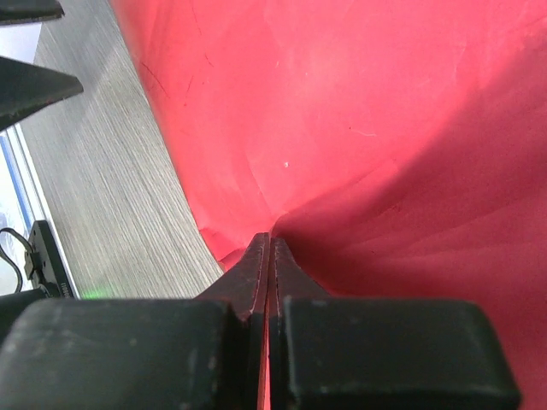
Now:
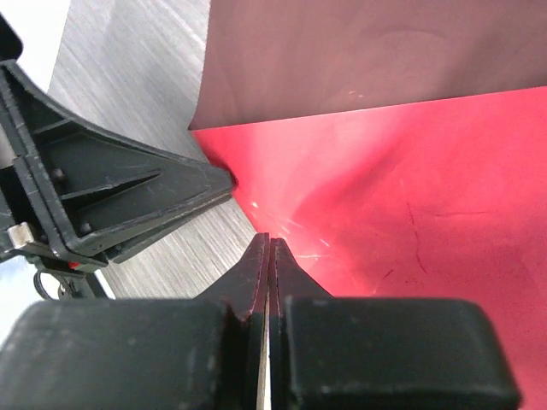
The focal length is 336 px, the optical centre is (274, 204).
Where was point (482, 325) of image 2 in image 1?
on the gripper
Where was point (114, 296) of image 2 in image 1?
[66, 259]
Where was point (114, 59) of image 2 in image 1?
[78, 35]
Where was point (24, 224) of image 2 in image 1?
out of view
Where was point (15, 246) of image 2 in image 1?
out of view
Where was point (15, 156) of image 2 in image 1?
out of view
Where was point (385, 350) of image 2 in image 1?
on the gripper
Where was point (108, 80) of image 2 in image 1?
[73, 55]
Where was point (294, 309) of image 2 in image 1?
on the gripper
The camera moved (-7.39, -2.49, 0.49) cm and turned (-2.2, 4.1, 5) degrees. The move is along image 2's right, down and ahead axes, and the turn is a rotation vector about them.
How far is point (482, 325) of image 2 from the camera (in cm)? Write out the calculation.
Match in image 1: it moves with the camera, so can't triangulate
Depth by eye ≈ 3.3 cm
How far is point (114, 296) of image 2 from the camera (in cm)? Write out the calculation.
Match in image 1: (66, 259)
Lens distortion: small
Without the rotation = (66, 259) rotated by (2.2, -4.1, -5) degrees = (38, 268)
Parallax in x = 38 - 114 = -76 px
Pixels from centre = 38 - 274 = -236 px
Depth = (focal length × move right - pixels from centre × move ahead) / parallax = (336 × (-7.39) - (-236) × 0.49) / (-76) = (-2483.04 - (-115.64)) / (-76) = -2367.4 / (-76) = 31.2 cm
